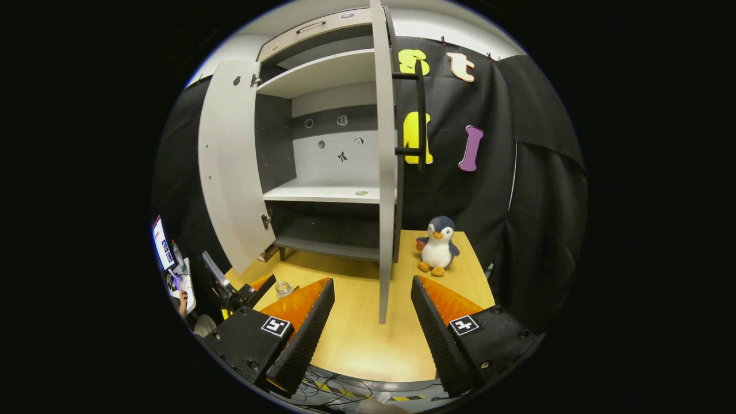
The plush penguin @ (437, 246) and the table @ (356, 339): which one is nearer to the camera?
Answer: the table
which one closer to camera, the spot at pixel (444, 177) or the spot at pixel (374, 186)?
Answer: the spot at pixel (374, 186)
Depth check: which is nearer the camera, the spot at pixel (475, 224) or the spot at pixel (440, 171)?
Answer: the spot at pixel (440, 171)
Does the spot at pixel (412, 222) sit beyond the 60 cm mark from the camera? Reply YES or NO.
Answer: YES
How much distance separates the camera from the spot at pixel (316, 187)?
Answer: 63.0 cm
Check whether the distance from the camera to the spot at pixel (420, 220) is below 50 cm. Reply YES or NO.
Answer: NO
